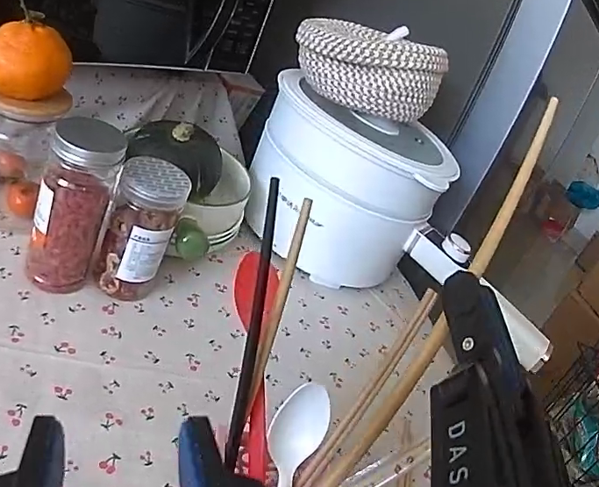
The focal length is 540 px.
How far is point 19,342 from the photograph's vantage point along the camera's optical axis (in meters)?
0.365

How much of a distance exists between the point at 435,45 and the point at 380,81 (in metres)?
0.259

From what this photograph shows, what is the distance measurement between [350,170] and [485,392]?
15.86 inches

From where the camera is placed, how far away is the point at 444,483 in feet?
0.420

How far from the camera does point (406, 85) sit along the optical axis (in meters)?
0.539

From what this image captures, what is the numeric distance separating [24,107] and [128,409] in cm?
26.8

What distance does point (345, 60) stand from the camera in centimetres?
55.5

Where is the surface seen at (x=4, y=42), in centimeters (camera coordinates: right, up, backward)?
(-23.0, 17.6, -37.9)

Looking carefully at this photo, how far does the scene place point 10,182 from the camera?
1.420 feet

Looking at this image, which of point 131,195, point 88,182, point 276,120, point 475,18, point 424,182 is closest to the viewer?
point 88,182

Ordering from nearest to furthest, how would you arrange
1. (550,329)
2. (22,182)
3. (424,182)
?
(22,182) < (424,182) < (550,329)

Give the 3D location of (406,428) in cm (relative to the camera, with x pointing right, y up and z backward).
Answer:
(11.2, -17.2, -49.9)

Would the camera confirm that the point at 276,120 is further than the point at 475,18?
No

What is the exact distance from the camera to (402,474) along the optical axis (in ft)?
1.378

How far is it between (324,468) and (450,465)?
0.157 meters

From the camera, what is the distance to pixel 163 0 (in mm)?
571

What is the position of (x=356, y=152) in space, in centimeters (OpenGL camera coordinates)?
(5.8, 8.8, -52.3)

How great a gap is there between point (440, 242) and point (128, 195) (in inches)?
14.02

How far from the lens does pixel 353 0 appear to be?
0.803 m

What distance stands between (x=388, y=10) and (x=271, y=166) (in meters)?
0.370

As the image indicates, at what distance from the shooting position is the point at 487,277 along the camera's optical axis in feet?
4.045

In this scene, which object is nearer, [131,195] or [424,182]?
[131,195]

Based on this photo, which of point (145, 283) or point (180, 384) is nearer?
point (180, 384)
